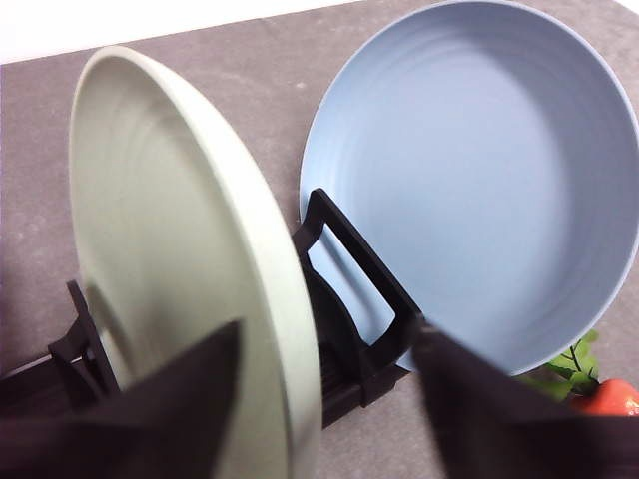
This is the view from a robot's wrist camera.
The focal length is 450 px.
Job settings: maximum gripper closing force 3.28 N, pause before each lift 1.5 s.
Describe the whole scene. A pale green plate stands upright in a black rack on a grey-brown surface, with a light blue plate lying behind it to the right. Something red with green leaves is partly visible at the lower right. Dark, blurred shapes cover parts of the bottom of the view.
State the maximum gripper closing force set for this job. The maximum gripper closing force is 3.28 N.
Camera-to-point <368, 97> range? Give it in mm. 284 mm
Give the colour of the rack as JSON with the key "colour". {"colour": "black"}
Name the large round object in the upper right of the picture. It is a plate.
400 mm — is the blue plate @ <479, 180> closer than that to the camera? yes
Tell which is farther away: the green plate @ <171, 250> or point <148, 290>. point <148, 290>
